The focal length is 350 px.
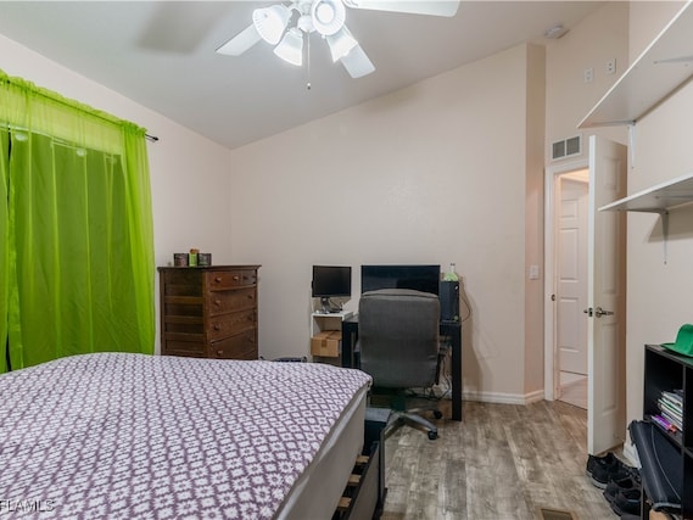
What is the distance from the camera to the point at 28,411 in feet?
3.72

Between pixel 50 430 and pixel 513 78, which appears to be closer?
pixel 50 430

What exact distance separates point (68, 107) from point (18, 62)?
0.27m

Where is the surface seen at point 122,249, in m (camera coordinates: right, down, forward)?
(-1.53, -0.07, 2.45)

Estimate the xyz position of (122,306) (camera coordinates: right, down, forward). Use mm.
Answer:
(-1526, 317, 2455)

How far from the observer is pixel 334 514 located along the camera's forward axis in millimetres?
1174

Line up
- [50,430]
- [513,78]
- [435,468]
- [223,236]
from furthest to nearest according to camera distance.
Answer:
1. [223,236]
2. [513,78]
3. [435,468]
4. [50,430]

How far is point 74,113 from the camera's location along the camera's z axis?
2166mm

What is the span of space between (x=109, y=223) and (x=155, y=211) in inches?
20.6

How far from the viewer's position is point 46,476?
0.78 metres

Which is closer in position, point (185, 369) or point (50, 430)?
point (50, 430)

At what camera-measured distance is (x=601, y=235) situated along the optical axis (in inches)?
84.9

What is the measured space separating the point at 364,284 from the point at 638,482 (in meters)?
2.25

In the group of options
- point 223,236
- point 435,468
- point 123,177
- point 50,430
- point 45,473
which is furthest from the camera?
point 223,236

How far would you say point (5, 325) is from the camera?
70.6 inches

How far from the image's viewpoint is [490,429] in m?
2.55

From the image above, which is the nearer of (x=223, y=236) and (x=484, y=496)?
(x=484, y=496)

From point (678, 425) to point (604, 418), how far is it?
0.94m

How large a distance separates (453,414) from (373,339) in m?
0.97

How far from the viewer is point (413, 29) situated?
8.16 feet

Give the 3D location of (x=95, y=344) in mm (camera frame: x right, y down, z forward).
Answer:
(-1571, 529, 2263)

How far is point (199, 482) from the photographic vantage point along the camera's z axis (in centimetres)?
74

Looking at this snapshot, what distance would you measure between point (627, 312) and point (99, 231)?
11.0ft
